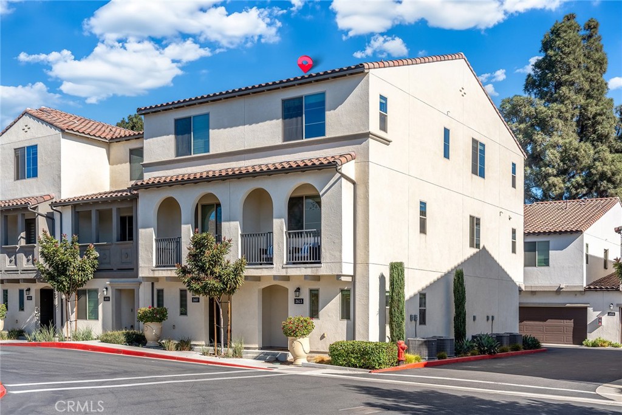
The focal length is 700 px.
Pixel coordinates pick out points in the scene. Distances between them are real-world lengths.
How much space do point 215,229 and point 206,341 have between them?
439 centimetres

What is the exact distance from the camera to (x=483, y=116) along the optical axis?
32438mm

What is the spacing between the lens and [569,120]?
51656mm

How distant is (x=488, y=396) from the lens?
16.0 metres

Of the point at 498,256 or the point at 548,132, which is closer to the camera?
the point at 498,256

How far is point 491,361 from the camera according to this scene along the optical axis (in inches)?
1043

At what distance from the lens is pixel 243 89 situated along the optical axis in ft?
86.0

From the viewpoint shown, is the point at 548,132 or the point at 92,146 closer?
the point at 92,146

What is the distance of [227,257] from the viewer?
25.2 metres

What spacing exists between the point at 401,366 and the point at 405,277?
3981 mm

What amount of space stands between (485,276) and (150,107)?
1659 cm

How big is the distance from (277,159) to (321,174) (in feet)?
9.41

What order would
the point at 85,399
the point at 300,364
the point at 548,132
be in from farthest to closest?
the point at 548,132 > the point at 300,364 > the point at 85,399

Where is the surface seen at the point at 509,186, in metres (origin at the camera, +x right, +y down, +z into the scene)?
(9.95, -1.04, 35.00)

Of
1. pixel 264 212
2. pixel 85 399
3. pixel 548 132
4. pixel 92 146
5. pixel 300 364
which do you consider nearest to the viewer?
pixel 85 399

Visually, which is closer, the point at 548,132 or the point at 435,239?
the point at 435,239

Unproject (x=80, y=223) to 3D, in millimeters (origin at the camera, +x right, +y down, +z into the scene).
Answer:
(-10656, 758, 32250)

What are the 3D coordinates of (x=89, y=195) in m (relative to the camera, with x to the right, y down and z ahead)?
(-9.73, -0.51, 30.67)

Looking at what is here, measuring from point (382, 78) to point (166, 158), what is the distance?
31.8 ft

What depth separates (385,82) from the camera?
24594 millimetres

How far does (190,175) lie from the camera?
26578mm

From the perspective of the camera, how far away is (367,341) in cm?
2222

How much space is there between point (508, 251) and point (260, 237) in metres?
14.9
